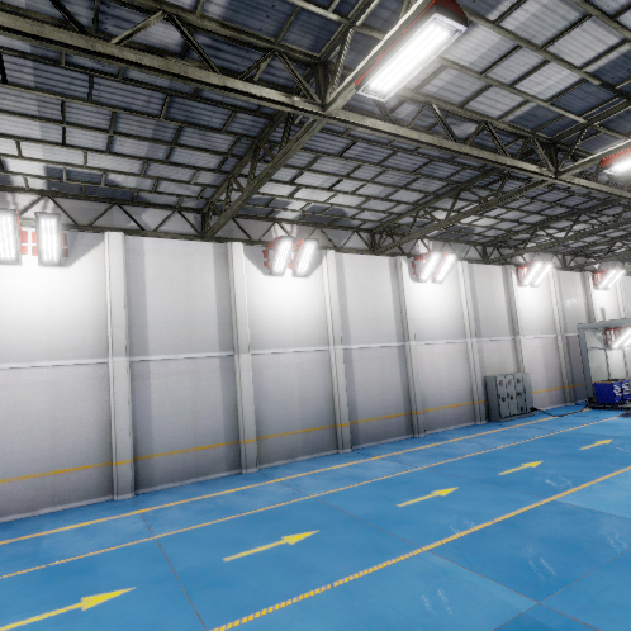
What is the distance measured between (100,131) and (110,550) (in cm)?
912

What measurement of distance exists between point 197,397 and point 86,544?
537cm

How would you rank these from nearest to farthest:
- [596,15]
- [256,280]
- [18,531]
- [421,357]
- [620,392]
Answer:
[596,15], [18,531], [256,280], [421,357], [620,392]

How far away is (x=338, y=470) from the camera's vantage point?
42.6 ft

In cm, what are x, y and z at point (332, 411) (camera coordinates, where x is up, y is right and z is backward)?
(-376, 61, -1575)

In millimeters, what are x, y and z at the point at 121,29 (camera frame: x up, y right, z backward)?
(4697, -3227, -6637)

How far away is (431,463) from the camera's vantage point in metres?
13.3

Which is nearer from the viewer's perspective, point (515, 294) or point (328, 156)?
point (328, 156)

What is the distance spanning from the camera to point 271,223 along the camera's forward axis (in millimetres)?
15597

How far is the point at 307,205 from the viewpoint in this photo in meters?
14.7

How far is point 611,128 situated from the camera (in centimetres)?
1173

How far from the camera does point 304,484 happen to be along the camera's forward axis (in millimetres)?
11689

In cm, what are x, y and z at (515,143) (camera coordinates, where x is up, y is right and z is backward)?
(479, 555, -1198)

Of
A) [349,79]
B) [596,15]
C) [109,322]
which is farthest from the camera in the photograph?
[109,322]

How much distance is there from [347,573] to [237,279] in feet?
32.6

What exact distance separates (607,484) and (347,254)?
1131 centimetres

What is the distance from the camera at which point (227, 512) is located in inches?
383

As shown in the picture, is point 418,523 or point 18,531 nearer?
point 418,523

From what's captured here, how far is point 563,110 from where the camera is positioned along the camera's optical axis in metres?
10.4

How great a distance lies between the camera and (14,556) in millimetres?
7788

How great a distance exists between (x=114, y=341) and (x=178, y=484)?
488 cm

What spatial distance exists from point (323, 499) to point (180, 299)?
7641 mm

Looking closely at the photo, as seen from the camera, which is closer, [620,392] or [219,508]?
[219,508]
